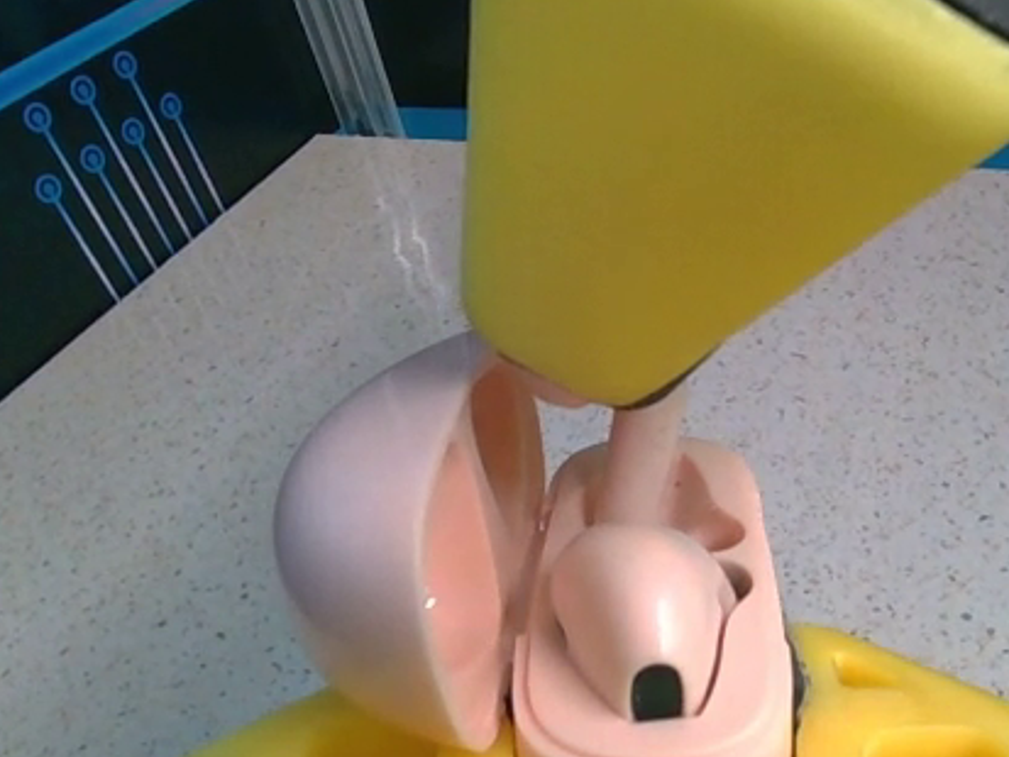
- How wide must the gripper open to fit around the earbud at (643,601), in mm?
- 12mm
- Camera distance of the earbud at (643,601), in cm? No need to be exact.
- 7cm
